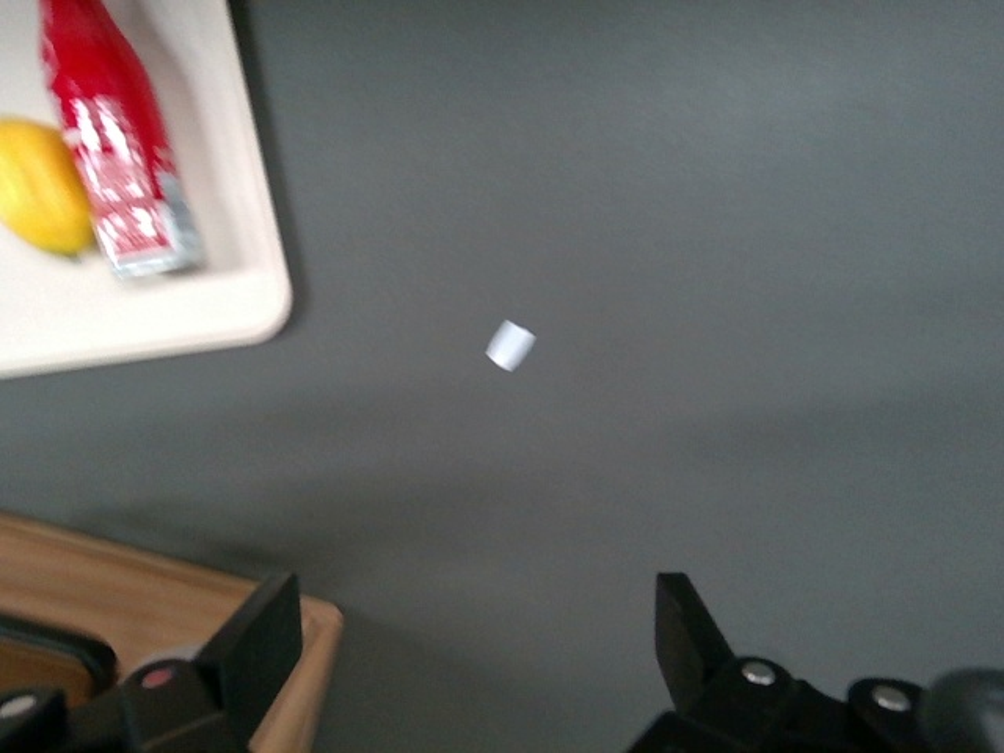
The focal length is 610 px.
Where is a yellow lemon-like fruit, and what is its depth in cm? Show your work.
Location: (43, 196)
Endpoints: (47, 126), (47, 250)
Size in pixels = 250 − 126 = 124 px
Real size ≈ 7.2 cm
Distance from the camera = focal length × real size ÷ size in pixels = 610 × 7.2 ÷ 124 = 35.4 cm
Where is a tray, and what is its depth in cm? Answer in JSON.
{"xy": [68, 314], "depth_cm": 39.9}
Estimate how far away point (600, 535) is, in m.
0.44
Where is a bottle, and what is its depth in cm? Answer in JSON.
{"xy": [96, 74], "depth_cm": 32.5}
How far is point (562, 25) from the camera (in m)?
0.36
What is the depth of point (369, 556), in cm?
44.3
